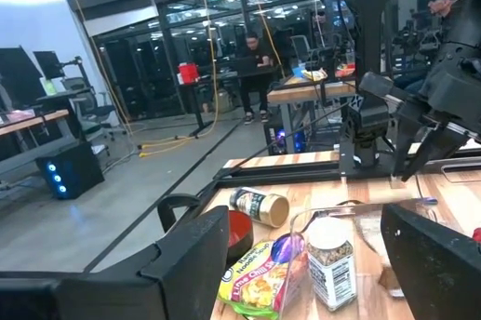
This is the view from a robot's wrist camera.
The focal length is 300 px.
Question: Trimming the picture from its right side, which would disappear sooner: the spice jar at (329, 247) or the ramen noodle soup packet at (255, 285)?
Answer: the spice jar

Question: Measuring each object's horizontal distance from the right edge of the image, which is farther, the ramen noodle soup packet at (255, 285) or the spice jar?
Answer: the ramen noodle soup packet

